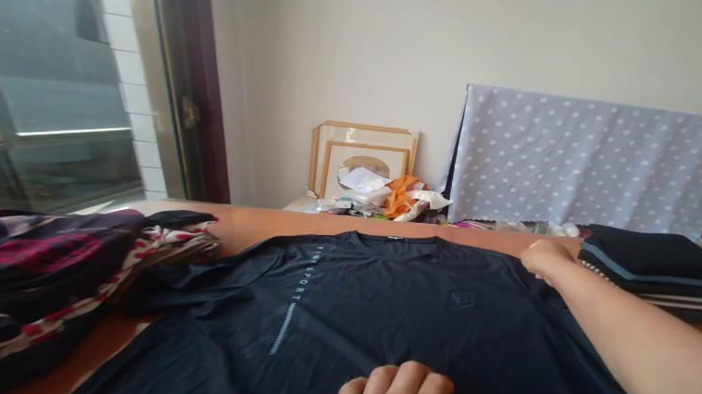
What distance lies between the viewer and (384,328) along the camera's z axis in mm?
384

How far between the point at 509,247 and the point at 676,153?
1.170 meters

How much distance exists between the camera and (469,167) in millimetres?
1127

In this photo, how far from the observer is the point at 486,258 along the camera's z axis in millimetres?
541

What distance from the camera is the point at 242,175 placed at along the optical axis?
5.564 ft

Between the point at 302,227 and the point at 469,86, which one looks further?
the point at 469,86

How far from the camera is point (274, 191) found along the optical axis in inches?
66.86

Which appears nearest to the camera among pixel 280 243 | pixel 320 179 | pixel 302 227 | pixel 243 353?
pixel 243 353

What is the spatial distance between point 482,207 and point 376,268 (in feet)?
2.921

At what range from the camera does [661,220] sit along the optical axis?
1112 mm

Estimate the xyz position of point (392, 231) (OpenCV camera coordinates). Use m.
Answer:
(0.096, 0.106, 0.670)

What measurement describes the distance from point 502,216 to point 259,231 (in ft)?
3.399

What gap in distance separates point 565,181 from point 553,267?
100.5cm

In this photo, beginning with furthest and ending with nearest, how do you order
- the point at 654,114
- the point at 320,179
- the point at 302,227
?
the point at 320,179 → the point at 654,114 → the point at 302,227

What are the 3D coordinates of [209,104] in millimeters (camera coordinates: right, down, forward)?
(-497, -453, 1251)

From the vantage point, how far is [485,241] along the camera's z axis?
610mm

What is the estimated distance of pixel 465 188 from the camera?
1181 mm

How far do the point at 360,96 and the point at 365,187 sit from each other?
0.526 meters

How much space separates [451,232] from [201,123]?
111.6cm

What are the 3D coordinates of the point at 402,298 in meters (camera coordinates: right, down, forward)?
(0.078, 0.202, 0.441)

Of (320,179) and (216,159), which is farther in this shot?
(320,179)

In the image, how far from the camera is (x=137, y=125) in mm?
1384
